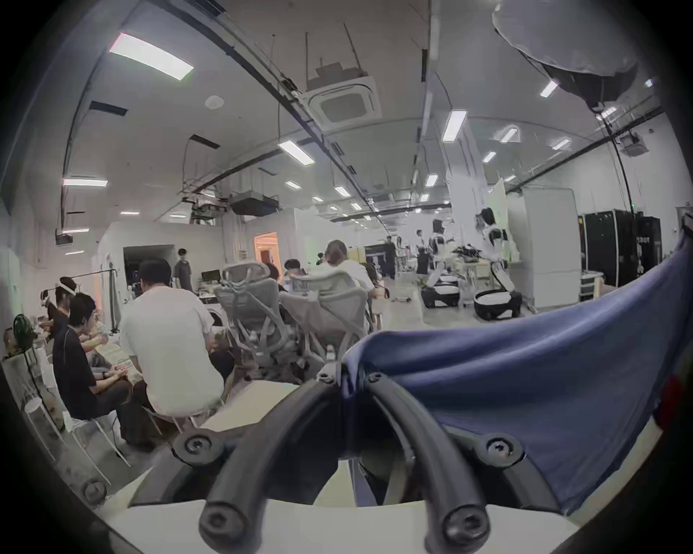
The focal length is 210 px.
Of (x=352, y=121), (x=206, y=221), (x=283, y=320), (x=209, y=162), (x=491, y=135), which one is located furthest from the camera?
(x=206, y=221)

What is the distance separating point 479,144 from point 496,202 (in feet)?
12.433

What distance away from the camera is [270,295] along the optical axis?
140.3 cm

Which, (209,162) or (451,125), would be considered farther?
(209,162)

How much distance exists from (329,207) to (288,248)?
2645mm

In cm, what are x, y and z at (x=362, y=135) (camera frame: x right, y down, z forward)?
(48.3, -445.1, 544.3)

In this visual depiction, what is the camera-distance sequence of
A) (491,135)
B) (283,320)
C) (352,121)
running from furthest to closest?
(491,135) > (352,121) > (283,320)

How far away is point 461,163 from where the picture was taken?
4.600 metres

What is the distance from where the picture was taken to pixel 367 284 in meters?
1.562

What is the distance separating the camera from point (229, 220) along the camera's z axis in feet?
21.294

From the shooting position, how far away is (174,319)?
705 mm

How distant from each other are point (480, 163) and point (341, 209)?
539.7 cm

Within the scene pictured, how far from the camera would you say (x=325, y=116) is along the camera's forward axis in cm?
243.7

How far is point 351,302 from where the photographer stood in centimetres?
108.2

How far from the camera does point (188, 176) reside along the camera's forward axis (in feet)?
17.128

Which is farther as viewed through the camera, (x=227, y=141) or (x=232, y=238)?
(x=232, y=238)

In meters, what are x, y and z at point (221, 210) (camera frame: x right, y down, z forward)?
(-4.485, -2.404, 6.210)

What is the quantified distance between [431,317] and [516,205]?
2.276 m

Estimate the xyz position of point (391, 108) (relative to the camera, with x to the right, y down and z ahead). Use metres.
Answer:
(1.178, -4.473, 4.134)

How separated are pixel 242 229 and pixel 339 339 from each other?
23.608ft

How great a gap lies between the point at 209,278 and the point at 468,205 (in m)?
8.121

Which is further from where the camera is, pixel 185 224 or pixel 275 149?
pixel 185 224

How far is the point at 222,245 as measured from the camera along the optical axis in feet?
22.073
